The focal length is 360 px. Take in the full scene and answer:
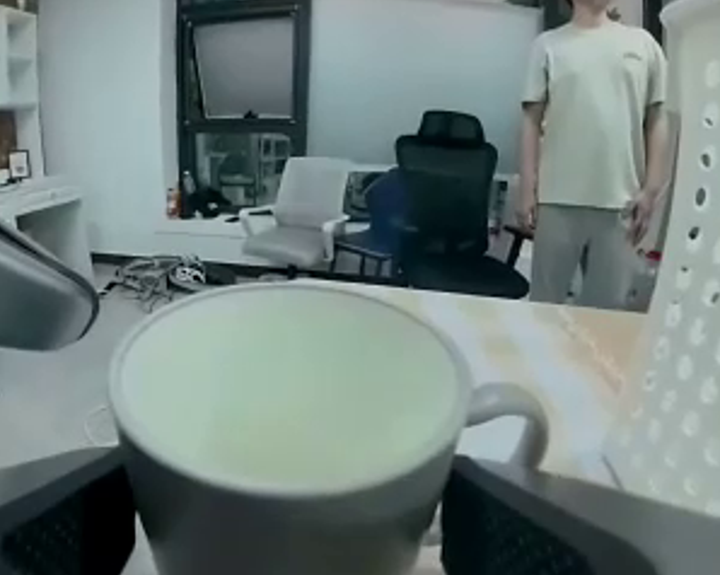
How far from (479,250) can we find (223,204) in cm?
189.1

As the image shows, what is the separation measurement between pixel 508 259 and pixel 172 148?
2320mm

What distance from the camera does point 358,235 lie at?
6.947 feet

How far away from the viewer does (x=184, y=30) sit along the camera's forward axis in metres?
2.12

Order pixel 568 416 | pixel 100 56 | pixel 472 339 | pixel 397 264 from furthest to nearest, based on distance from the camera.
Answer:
pixel 100 56
pixel 397 264
pixel 472 339
pixel 568 416

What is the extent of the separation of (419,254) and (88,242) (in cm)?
223.3

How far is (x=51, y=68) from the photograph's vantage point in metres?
1.85

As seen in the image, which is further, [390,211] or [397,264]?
[390,211]

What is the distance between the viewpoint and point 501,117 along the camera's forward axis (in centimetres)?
242.4

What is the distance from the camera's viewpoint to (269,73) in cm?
234.1

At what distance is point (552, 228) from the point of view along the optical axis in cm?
125.7

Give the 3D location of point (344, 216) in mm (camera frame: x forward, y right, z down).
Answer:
(2070, -84, -407)

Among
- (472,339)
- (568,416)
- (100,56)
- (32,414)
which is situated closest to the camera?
(568,416)

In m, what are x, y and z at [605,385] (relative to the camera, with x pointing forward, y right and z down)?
(0.249, 0.182, 0.071)

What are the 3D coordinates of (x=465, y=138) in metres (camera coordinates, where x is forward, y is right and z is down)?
(1.725, 0.529, -0.717)

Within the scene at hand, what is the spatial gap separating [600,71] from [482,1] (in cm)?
167.4

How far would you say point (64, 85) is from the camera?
1914 millimetres

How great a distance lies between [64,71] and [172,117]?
939 millimetres

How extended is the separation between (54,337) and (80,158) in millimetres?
2973

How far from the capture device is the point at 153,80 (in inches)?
78.32

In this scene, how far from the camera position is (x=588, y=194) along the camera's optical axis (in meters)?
1.16

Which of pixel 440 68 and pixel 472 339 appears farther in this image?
pixel 440 68

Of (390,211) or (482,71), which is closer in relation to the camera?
(390,211)
